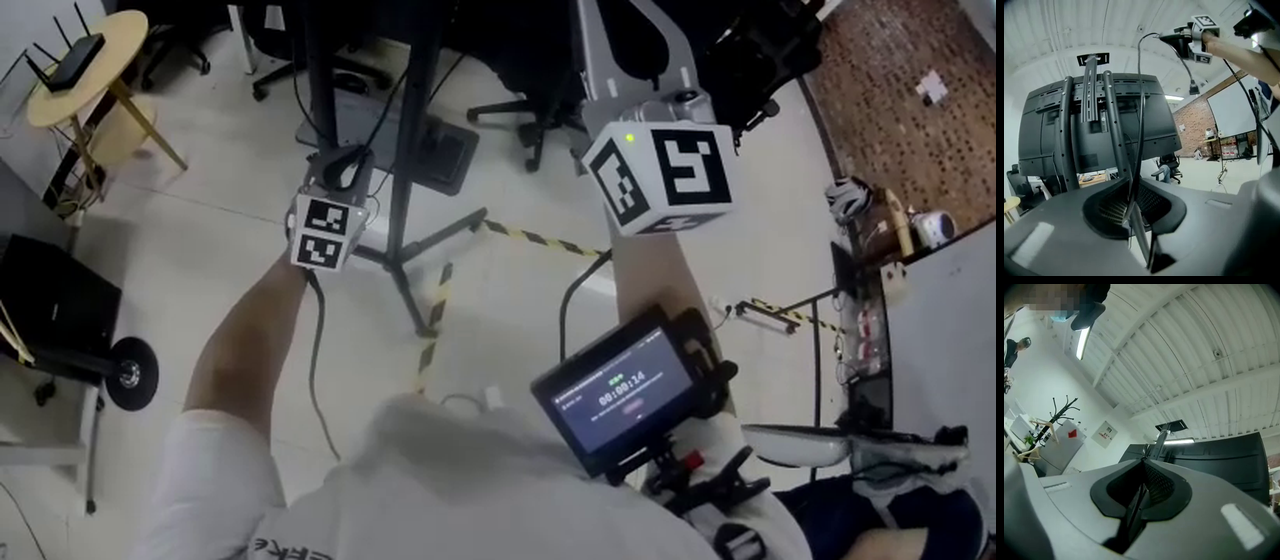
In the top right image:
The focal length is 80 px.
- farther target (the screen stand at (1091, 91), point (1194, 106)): Point (1194, 106)
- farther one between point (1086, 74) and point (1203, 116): Point (1203, 116)
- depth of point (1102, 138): 0.36 metres
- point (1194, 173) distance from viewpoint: 1.93 metres
